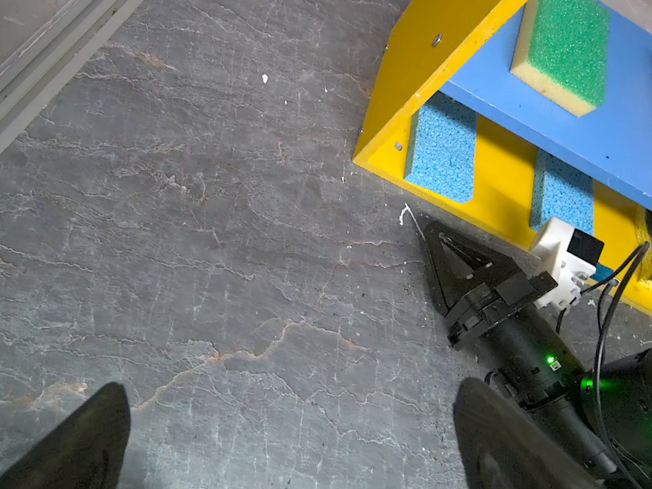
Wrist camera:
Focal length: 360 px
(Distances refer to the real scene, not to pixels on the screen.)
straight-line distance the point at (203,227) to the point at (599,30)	14.9 inches.
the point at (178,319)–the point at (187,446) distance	3.4 inches.
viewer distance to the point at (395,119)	12.3 inches.
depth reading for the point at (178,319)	11.5 inches.
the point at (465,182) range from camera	15.8 inches.
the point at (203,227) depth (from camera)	12.4 inches.
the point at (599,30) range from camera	12.3 inches.
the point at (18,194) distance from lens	10.5 inches.
